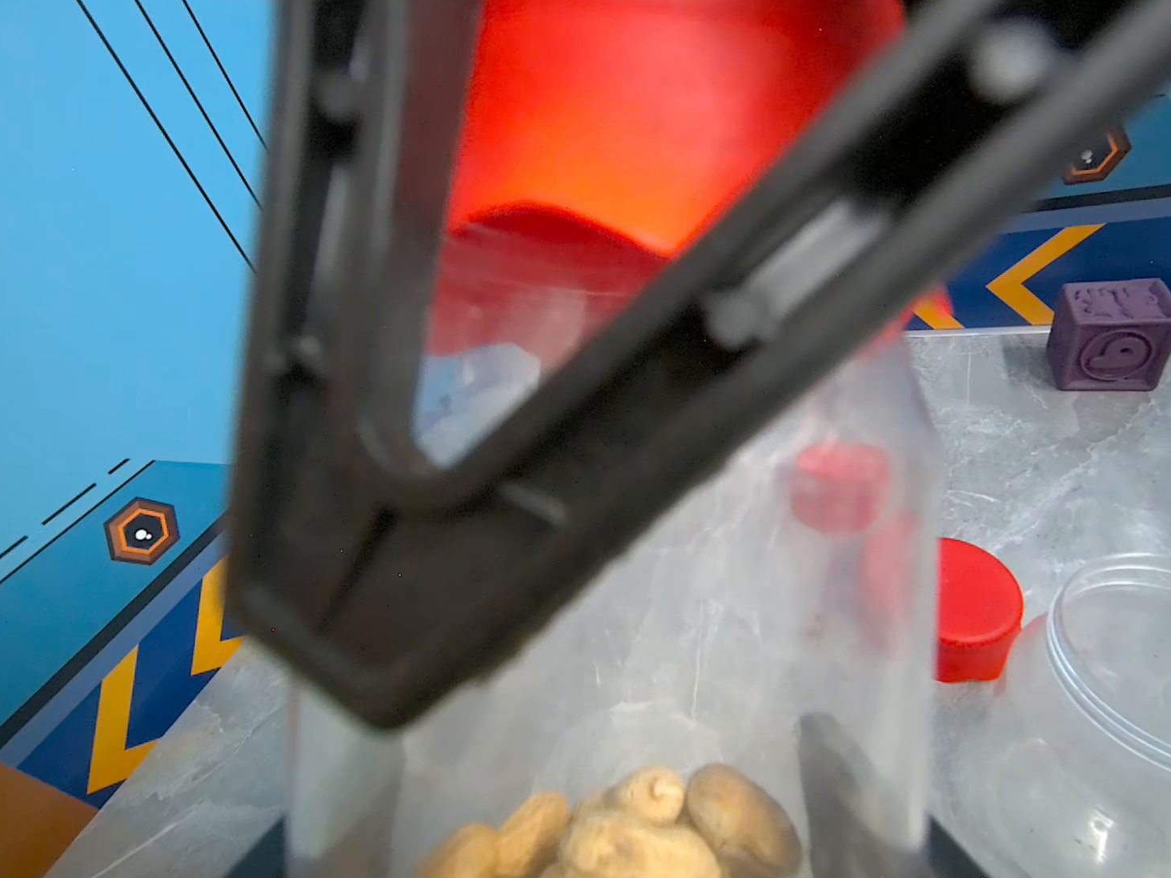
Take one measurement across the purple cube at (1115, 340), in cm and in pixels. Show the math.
Real size: about 7.4 cm
Edges: (1115, 282), (1115, 390)
Size in pixels = 390 - 282 = 108 px
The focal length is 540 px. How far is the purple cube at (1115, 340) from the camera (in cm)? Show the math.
Depth = focal length * real size / size in pixels = 540 * 7.4 / 108 = 37.0 cm
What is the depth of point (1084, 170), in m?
0.447
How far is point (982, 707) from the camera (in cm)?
27.0
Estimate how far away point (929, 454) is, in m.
0.394
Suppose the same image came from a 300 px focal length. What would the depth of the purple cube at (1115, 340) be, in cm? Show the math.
Depth = focal length * real size / size in pixels = 300 * 7.4 / 108 = 20.6 cm
